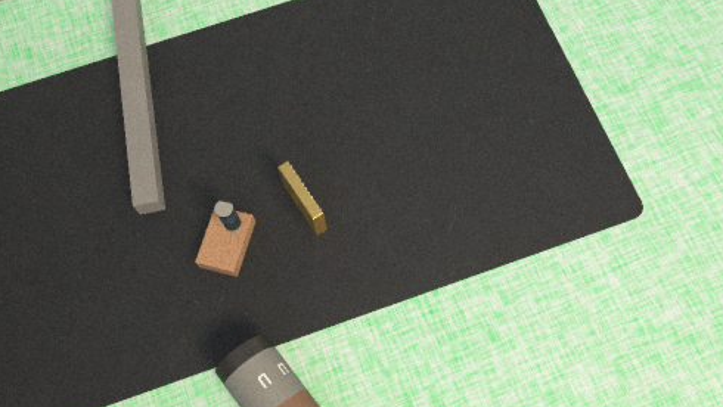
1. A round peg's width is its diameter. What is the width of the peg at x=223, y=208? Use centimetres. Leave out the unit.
1.7
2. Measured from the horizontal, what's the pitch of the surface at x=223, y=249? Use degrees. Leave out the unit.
0
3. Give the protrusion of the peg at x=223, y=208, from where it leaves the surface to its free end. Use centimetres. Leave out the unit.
4.6
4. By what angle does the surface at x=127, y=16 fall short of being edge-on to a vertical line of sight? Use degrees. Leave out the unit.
90
